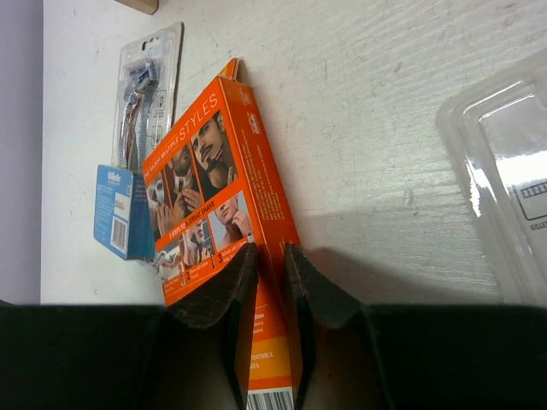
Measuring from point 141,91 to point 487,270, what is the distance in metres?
0.27

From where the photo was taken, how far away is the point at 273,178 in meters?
0.17

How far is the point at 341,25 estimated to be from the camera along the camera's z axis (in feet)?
0.49

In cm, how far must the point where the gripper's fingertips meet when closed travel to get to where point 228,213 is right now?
2.8

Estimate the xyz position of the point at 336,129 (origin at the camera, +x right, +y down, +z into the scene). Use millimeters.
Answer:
(29, -33, 151)

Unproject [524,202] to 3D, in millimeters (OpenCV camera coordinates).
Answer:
(76, 0, 100)

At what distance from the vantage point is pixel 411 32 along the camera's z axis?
12.8 cm

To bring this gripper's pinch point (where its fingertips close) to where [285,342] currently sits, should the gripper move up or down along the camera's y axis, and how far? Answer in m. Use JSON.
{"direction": "down", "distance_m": 0.039}

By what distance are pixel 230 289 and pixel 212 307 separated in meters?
0.01

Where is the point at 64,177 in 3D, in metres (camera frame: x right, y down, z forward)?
(-0.300, -0.039, 0.483)

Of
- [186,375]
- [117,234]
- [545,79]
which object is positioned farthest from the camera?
[117,234]

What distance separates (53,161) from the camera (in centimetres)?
53.4

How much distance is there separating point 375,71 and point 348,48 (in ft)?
0.06

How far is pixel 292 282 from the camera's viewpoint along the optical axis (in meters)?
0.10

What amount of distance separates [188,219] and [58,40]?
52.6cm

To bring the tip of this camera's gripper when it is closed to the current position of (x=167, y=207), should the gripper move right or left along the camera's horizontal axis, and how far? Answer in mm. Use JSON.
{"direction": "left", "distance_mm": 62}

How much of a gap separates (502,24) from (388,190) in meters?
0.07

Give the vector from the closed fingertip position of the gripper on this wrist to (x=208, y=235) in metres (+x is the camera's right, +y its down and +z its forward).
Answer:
(-0.030, -0.002, 0.027)

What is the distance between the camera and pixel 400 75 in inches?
5.13

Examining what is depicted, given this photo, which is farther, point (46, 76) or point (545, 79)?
point (46, 76)

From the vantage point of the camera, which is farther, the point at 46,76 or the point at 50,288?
the point at 46,76

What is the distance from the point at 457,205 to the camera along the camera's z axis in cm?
11.5

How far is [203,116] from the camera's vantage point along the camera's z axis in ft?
0.59

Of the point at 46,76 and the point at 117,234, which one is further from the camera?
the point at 46,76

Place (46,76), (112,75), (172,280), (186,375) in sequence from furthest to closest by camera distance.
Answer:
(46,76), (112,75), (172,280), (186,375)

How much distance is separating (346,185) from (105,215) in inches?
9.35

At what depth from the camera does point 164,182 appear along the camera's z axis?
0.21 m
